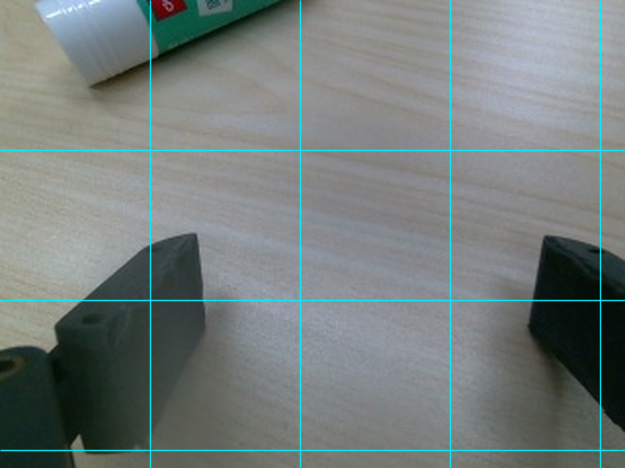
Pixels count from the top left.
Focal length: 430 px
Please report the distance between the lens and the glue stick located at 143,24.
About 13.4 centimeters.
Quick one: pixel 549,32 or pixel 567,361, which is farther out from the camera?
Pixel 549,32.
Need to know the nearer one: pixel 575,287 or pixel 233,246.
Pixel 575,287.
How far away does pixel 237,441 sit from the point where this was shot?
About 9.3 centimeters.
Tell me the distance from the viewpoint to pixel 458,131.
About 13.2 centimeters.
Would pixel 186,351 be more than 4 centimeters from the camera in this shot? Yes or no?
Yes.
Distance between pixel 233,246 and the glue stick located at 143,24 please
About 7.8 centimeters.
